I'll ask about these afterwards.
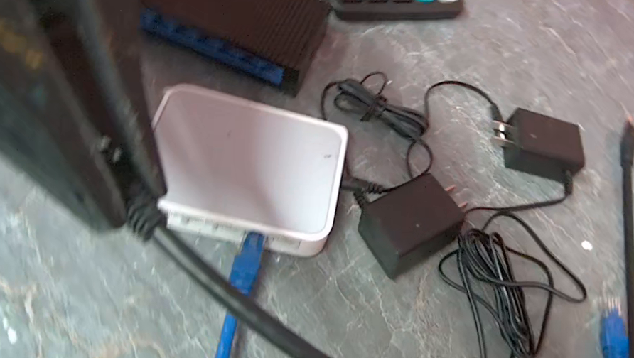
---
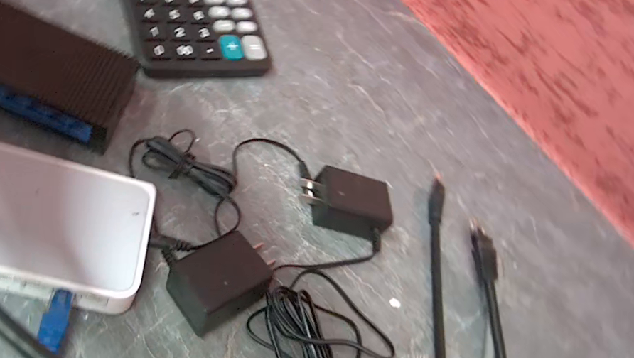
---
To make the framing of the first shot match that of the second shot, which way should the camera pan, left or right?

right

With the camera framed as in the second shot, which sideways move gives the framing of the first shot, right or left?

left

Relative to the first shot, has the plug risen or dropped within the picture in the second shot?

dropped

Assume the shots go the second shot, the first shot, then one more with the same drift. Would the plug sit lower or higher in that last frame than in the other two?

higher

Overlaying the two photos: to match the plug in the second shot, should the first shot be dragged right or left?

left

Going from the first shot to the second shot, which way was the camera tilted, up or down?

up

